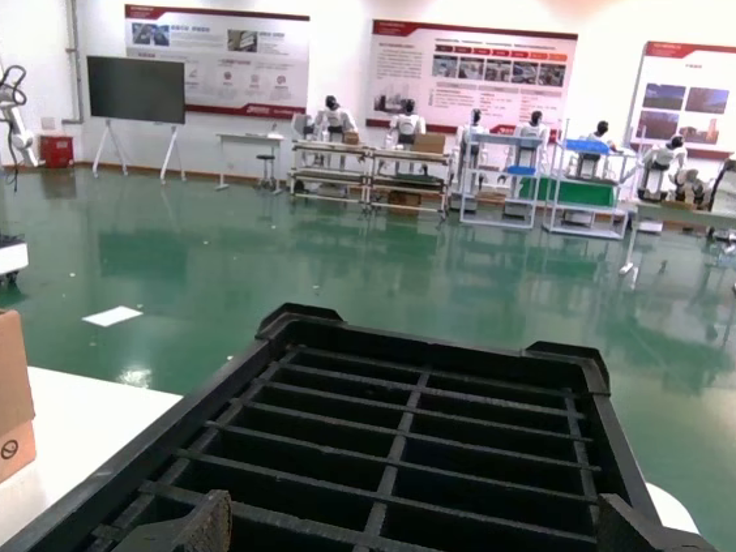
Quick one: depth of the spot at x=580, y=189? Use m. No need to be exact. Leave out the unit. 5.1
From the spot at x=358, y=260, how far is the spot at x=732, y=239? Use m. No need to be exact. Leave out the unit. 4.0
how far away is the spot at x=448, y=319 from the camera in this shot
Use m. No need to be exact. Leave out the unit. 3.0
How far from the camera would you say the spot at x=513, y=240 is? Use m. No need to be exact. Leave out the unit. 5.2
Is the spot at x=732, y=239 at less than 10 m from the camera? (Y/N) Y
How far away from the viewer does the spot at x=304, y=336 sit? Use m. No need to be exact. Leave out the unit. 0.6
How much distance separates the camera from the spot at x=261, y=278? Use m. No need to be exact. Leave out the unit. 3.5
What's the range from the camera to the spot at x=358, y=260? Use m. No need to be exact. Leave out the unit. 4.1
